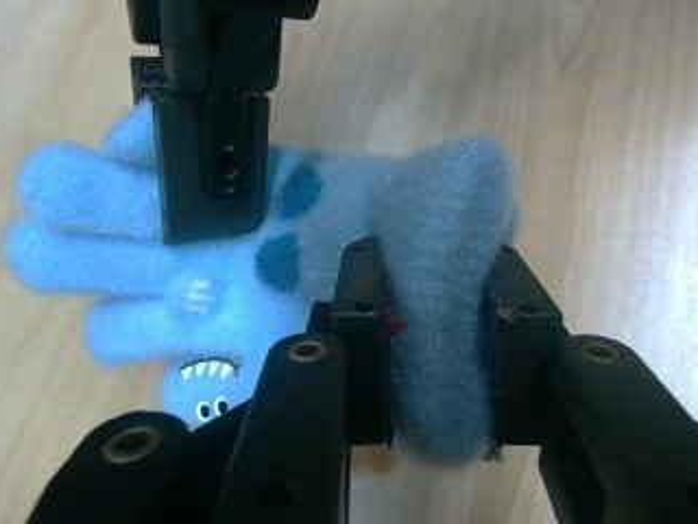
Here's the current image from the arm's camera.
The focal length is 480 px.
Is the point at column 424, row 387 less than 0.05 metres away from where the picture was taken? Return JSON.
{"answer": false}
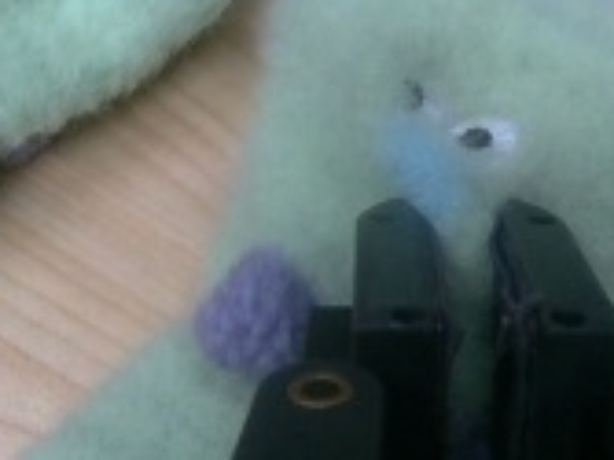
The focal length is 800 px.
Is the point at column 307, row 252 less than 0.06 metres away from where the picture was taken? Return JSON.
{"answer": false}
